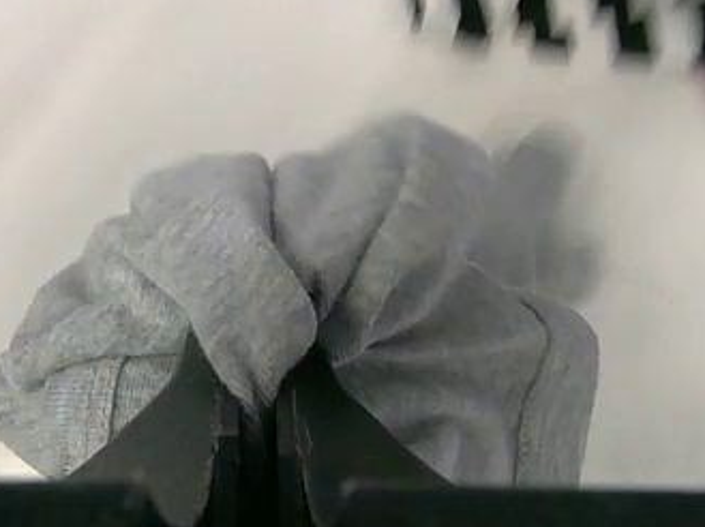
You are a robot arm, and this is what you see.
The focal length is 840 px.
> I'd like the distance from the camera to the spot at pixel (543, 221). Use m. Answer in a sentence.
From the viewpoint of this photo, the spot at pixel (543, 221) is 0.441 meters away.
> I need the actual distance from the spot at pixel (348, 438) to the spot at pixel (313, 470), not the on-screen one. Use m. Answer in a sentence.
The spot at pixel (348, 438) and the spot at pixel (313, 470) are 0.011 meters apart.
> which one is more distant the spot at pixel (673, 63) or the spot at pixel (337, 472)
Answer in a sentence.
Of the spot at pixel (673, 63) and the spot at pixel (337, 472), the one farther from the camera is the spot at pixel (673, 63).
